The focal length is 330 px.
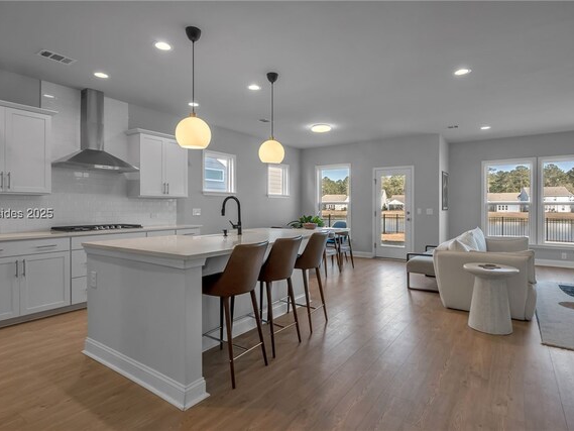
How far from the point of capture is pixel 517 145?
6.91 metres

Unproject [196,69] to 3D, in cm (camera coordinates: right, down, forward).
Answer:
(-100, -163, 369)

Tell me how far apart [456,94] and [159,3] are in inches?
149

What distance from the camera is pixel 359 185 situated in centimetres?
797

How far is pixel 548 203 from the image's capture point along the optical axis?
6614mm

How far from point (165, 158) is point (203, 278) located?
3.16 meters

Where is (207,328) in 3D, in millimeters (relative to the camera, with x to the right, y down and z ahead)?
(-675, 962, 2827)

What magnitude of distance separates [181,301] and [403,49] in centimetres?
303

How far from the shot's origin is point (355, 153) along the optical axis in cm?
800

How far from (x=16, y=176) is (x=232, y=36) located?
2.82 metres

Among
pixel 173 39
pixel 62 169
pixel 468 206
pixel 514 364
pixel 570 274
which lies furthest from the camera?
pixel 468 206

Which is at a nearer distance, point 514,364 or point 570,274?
point 514,364

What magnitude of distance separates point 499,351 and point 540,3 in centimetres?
277

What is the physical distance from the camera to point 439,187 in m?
6.90

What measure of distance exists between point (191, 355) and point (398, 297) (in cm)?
308

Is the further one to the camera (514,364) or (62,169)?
(62,169)

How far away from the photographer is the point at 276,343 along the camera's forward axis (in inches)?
116

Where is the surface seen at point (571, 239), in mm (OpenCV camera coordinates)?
(5725, 486, 6435)

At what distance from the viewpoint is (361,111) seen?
5.32 meters

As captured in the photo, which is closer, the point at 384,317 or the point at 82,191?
the point at 384,317

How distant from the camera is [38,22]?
2824mm

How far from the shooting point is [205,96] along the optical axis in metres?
4.61

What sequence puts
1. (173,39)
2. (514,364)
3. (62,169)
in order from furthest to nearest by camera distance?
1. (62,169)
2. (173,39)
3. (514,364)
